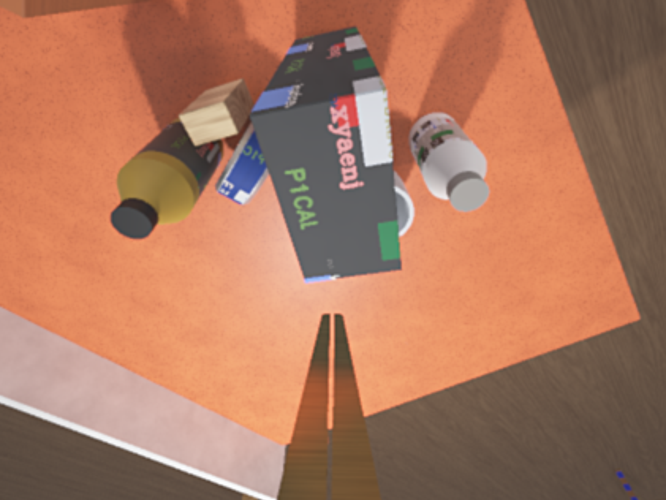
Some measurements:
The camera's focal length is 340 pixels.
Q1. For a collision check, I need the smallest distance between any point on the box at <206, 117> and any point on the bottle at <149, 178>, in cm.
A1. 1.4

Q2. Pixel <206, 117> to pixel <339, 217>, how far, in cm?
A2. 17.4

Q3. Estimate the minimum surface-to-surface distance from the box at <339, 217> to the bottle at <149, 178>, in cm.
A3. 10.1

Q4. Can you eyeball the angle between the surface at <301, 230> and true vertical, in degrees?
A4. 90

